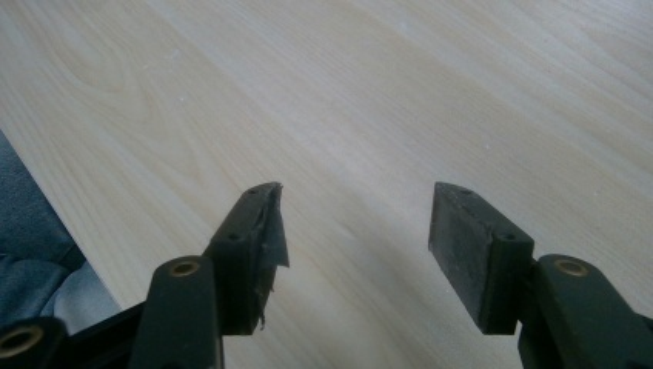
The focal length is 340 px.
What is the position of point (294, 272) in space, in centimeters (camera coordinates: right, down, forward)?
(-1.4, 3.9, 14.7)

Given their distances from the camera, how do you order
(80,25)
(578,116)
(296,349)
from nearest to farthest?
(296,349)
(578,116)
(80,25)

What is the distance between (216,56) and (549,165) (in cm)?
18.0

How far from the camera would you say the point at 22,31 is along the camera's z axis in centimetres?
20.7

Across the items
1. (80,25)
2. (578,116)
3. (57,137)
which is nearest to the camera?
(578,116)

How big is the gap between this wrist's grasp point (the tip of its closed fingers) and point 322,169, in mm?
52

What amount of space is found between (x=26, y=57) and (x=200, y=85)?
0.114 meters

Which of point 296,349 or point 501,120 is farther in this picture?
point 501,120

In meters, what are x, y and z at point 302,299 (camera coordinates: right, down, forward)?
(-0.010, 0.049, 0.143)

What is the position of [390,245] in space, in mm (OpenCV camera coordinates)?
(28, 27, 147)

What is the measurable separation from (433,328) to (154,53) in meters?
0.205

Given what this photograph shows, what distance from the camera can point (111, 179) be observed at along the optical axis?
170 mm

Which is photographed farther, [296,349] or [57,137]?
[57,137]

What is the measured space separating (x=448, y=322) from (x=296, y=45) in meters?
0.158

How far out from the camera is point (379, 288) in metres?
0.142

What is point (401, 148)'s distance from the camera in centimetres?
16.2

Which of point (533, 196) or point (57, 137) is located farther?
point (57, 137)

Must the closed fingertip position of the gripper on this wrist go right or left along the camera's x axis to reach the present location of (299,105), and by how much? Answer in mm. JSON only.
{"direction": "left", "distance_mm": 23}

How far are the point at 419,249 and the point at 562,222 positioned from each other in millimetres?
63

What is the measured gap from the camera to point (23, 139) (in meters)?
0.182

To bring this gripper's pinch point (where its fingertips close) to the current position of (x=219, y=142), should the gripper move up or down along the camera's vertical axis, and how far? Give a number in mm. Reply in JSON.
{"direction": "up", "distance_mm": 28}

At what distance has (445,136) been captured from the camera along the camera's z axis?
16.2 centimetres

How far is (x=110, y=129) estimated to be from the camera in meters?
0.179

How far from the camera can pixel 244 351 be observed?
0.456 ft

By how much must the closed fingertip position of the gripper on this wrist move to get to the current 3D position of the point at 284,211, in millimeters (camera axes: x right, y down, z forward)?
(-28, 6, 44)

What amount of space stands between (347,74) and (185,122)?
89 millimetres

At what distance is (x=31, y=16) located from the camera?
21.1cm
